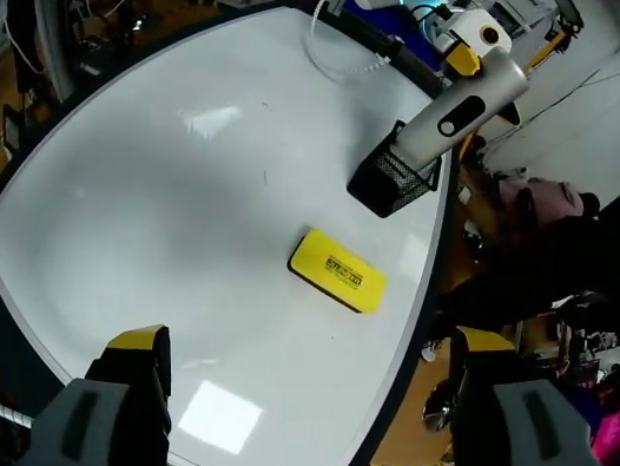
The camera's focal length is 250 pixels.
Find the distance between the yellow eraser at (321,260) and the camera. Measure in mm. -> 263 mm
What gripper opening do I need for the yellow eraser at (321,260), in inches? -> 2.1 in
